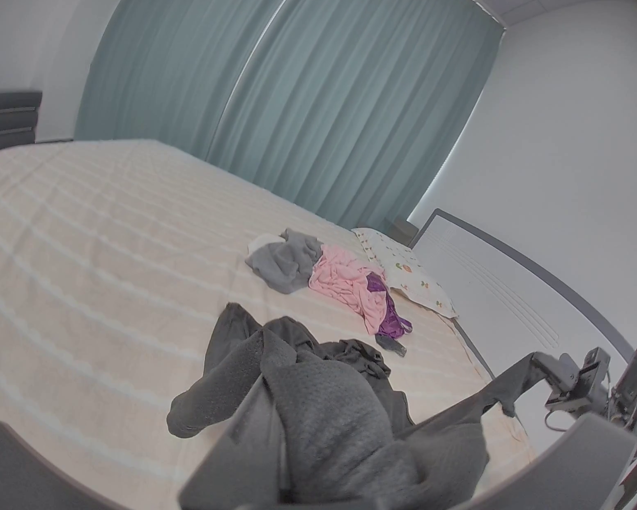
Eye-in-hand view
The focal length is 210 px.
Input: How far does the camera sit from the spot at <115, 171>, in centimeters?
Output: 49.9 centimeters
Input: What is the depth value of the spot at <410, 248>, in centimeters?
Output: 148.7 centimeters
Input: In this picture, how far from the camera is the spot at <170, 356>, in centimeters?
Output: 22.4 centimeters
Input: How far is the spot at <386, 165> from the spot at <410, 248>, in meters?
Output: 0.664 meters
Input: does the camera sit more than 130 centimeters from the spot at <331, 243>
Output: No
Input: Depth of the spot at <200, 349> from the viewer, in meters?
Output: 0.261 meters
